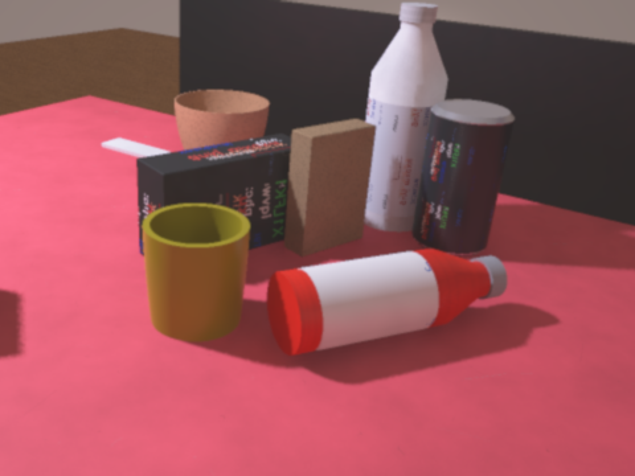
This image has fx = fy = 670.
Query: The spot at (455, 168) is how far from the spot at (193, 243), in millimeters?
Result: 222 millimetres
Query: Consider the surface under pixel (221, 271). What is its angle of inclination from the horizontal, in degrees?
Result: 88 degrees
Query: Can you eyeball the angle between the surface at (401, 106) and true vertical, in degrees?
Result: 1 degree
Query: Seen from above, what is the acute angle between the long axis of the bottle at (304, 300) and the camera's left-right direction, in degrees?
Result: 26 degrees
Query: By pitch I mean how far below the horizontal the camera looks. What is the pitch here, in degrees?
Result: 25 degrees
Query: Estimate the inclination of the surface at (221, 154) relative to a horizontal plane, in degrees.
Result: 0 degrees
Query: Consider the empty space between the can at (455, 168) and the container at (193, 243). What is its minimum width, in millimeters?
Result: 188 millimetres
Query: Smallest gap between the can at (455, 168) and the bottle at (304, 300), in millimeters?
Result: 66 millimetres
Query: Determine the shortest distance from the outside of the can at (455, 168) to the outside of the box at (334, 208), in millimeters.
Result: 44 millimetres
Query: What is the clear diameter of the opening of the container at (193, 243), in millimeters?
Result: 61 millimetres
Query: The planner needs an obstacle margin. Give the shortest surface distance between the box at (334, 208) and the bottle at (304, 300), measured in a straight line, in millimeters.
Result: 88 millimetres
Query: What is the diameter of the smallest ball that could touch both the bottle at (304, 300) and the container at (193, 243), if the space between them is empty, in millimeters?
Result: 16 millimetres
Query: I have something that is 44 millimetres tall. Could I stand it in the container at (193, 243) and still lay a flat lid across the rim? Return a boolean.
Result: true
